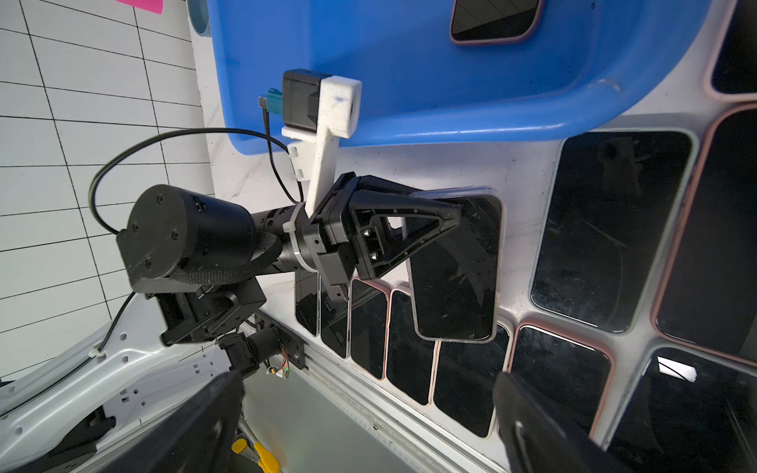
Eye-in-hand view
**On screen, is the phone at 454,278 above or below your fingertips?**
above

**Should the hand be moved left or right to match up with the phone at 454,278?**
right

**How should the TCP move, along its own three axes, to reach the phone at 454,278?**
right: 8.0cm, down: 6.0cm, forward: 15.1cm

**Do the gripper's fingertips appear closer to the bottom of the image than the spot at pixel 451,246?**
yep

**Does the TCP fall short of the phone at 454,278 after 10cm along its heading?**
yep

